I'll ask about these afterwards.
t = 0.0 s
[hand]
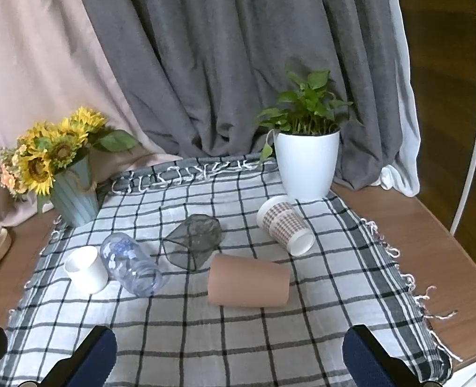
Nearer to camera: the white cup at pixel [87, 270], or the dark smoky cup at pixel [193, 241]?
white cup
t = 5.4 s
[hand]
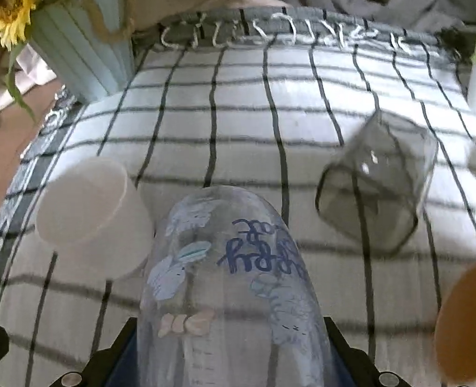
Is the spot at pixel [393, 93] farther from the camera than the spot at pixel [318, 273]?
yes
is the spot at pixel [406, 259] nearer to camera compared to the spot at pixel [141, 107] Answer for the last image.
yes
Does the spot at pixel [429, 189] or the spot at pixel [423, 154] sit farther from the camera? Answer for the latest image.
spot at pixel [429, 189]
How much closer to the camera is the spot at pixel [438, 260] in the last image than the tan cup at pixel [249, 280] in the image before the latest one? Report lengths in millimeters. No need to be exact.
192
